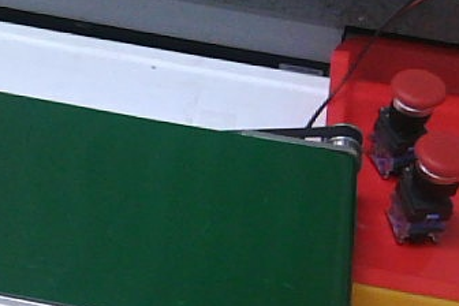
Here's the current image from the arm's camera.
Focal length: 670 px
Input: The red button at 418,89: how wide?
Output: 1.5in
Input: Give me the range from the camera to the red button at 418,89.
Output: 18.1in
